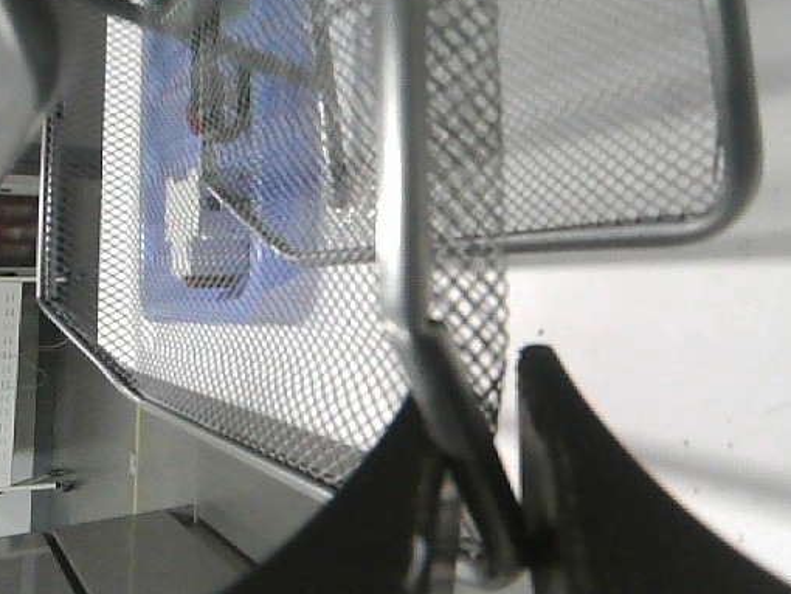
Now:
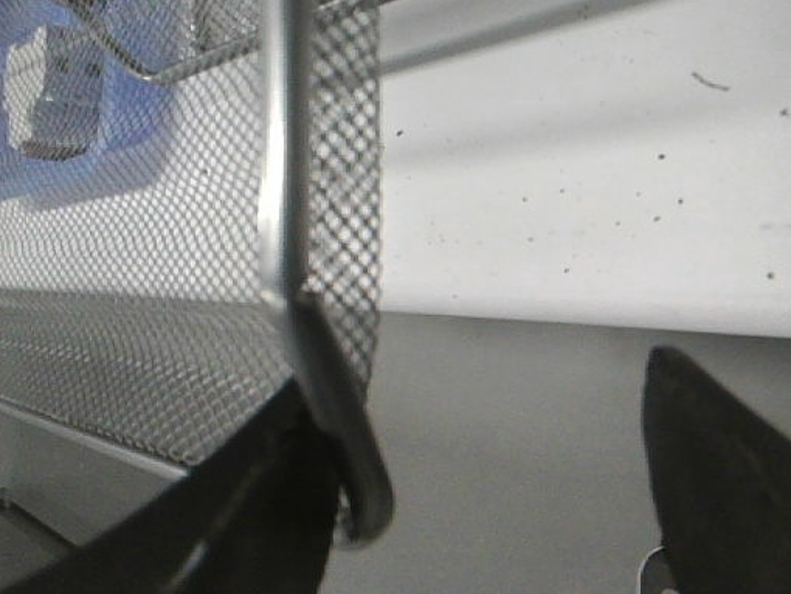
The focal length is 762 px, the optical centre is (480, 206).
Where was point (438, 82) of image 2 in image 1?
[580, 289]
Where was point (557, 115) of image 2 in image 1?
[720, 358]
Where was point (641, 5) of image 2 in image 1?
out of view
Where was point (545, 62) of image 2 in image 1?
[702, 295]
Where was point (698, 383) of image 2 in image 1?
on the gripper
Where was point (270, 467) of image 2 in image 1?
on the gripper
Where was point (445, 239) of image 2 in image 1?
hidden
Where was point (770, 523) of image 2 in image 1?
on the gripper
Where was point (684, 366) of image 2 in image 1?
on the gripper
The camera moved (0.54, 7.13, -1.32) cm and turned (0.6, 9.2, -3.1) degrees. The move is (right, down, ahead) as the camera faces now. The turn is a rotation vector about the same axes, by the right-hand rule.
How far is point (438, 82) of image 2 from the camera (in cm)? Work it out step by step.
Same point in image 1: (580, 289)
Lens distortion: small
Corrected for the turn = (580, 289) rotated by (-0.6, -9.2, 3.1) degrees = (452, 298)
Disparity in y = 298 - 82 = 216 px
Pixels from centre = 298 - 206 = 92 px
Depth = (focal length * move down - pixels from centre * move ahead) / disparity = (762 * 7.13 - 92 * (-1.32)) / 216 = (5433.06 - (-121.44)) / 216 = 5554.5 / 216 = 25.7 cm
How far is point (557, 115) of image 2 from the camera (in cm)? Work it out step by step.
Same point in image 1: (720, 358)
Lens distortion: small
Corrected for the turn = (720, 358) rotated by (-0.6, -9.2, 3.1) degrees = (583, 370)
Disparity in y = 370 - 115 = 255 px
Pixels from centre = 370 - 206 = 164 px
Depth = (focal length * move down - pixels from centre * move ahead) / disparity = (762 * 7.13 - 164 * (-1.32)) / 255 = (5433.06 - (-216.48)) / 255 = 5649.54 / 255 = 22.2 cm
